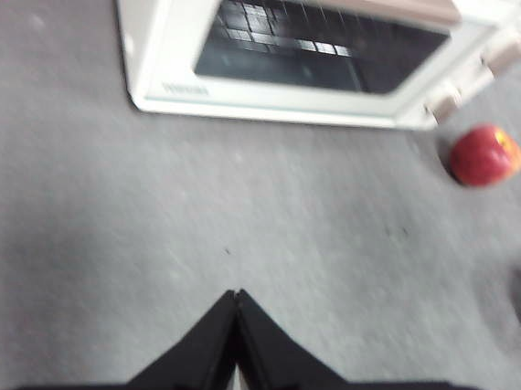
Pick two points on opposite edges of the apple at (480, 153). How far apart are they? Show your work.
Physical size ≈ 7.0 cm
Edges: (466, 132), (499, 181)
Size in the image = √((499 - 466)² + (181 - 132)²) = 59 px
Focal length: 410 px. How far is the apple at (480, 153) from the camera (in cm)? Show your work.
Distance = focal length · physical size / size in the image = 410 · 7.0 / 59 = 48.6 cm
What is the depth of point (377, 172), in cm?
49.2
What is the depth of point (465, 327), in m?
0.44
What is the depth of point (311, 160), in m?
0.46
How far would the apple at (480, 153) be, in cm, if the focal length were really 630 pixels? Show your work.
Distance = focal length · physical size / size in the image = 630 · 7.0 / 59 = 74.7 cm
